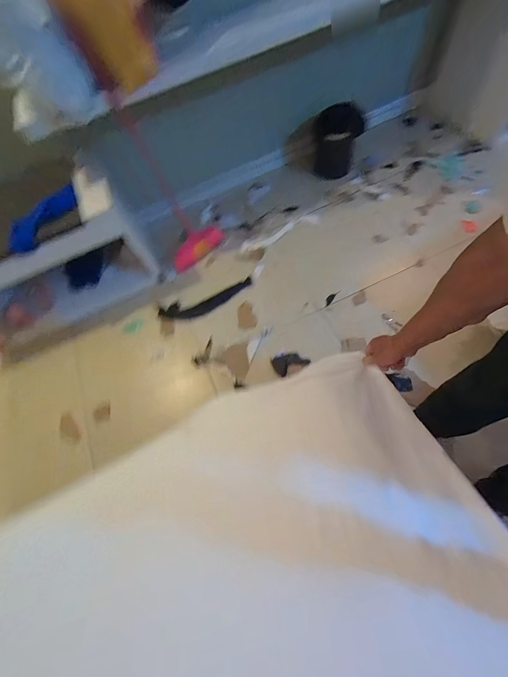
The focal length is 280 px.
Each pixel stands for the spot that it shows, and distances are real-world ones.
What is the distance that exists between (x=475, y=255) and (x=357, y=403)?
0.38 meters

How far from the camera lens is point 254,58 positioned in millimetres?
1236

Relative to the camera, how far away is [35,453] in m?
1.30

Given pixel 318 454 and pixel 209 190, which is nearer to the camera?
pixel 318 454

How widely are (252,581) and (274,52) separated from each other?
191.8cm

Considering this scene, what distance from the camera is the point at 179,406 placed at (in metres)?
1.33

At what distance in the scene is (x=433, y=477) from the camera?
1.880ft

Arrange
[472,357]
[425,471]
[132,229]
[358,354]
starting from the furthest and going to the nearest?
[132,229] → [472,357] → [358,354] → [425,471]

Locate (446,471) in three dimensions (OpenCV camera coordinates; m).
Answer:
(0.394, 0.274, 0.574)

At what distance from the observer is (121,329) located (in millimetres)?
1431

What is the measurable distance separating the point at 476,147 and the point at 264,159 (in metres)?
1.35

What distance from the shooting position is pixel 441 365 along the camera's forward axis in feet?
4.10

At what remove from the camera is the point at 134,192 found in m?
1.47

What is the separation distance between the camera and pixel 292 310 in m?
1.39

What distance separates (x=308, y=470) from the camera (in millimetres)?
613

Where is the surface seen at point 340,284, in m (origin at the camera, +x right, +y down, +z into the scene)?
(0.441, -0.275, 1.424)

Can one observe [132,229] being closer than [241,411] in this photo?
No

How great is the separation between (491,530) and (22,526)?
0.88 meters

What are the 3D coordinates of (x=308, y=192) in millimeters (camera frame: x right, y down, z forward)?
(335, -899, 1718)

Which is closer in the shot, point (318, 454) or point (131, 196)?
point (318, 454)

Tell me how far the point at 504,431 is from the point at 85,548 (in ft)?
3.99

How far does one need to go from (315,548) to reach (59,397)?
131.7 centimetres

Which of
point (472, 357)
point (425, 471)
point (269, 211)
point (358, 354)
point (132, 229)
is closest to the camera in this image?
point (425, 471)
